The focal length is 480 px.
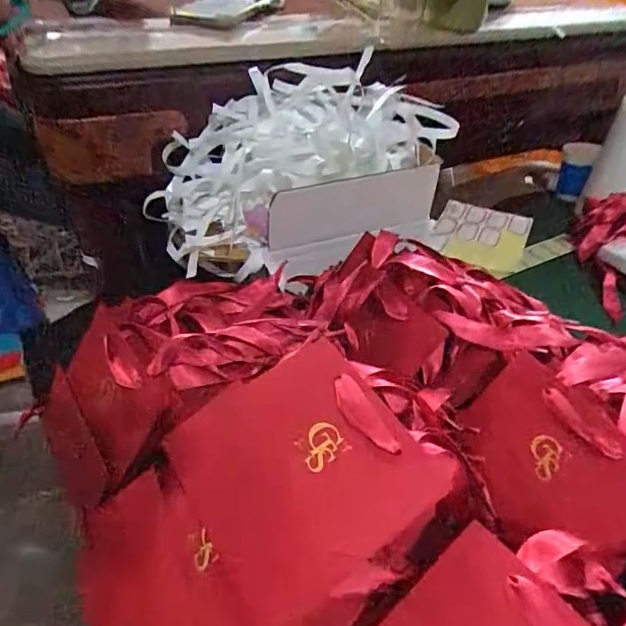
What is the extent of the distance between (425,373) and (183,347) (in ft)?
0.689

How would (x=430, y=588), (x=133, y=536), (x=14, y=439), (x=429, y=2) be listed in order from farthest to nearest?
1. (x=14, y=439)
2. (x=429, y=2)
3. (x=133, y=536)
4. (x=430, y=588)

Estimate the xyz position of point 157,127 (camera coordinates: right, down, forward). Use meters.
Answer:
(-0.163, -0.195, 0.509)

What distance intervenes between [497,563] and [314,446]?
0.136m

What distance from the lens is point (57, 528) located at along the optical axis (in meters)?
0.935

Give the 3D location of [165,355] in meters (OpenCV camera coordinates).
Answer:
(-0.117, 0.034, 0.384)

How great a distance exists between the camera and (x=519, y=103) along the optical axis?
702mm

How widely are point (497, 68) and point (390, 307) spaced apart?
413 millimetres

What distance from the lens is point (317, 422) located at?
330mm

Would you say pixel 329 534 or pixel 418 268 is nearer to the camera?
pixel 329 534

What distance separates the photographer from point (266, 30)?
525mm

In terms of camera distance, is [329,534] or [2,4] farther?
[2,4]

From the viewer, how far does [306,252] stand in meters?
0.502

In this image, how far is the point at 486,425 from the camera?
399 mm

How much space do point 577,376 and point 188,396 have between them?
0.304 meters

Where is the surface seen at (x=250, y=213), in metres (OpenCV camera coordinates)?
(-0.060, -0.095, 0.462)

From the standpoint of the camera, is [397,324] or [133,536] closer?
[133,536]

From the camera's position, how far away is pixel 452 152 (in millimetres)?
736

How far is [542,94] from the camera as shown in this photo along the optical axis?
715 millimetres

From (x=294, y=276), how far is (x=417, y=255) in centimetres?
13.0

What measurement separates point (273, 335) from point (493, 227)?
46.9 cm

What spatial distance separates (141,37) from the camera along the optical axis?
537mm

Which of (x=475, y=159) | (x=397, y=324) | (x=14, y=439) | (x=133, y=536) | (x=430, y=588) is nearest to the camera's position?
(x=430, y=588)
